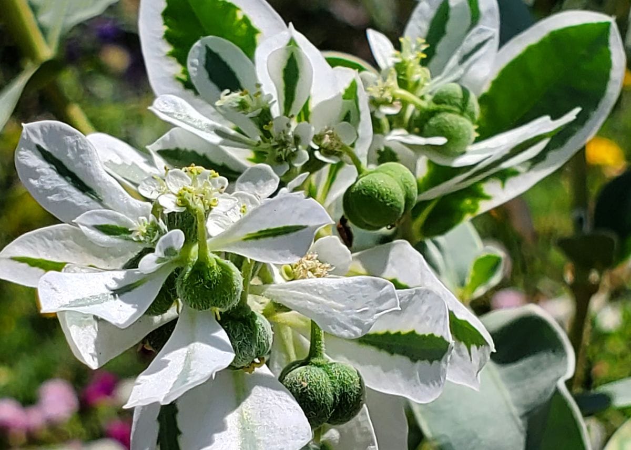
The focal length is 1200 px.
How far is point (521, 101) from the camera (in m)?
0.18
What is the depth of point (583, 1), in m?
0.23
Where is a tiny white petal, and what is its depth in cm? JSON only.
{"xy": [258, 181], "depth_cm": 14.6}
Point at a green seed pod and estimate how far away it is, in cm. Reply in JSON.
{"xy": [210, 285], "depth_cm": 13.6}
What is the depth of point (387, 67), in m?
0.17
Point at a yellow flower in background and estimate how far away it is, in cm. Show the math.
Position in the image: (605, 154)
Edges: (587, 144), (626, 164)
Span in pixels = √((626 - 587)² + (164 - 144)²) = 44 px
Actual span ≈ 1.3 cm
Depth = focal length × actual span / span in pixels = 1200 × 1.3 / 44 = 35.5 cm
